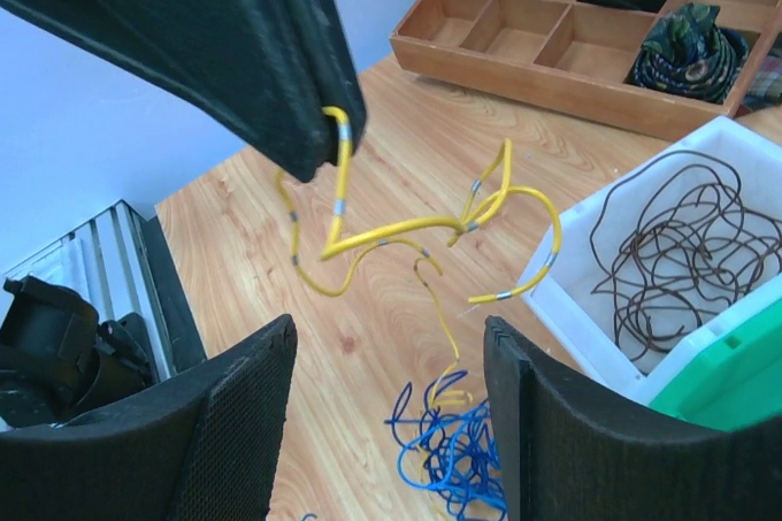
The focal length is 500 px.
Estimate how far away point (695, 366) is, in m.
0.26
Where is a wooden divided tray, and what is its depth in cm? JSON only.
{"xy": [559, 54], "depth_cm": 50.5}
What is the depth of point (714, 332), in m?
0.26
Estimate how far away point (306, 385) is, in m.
0.41
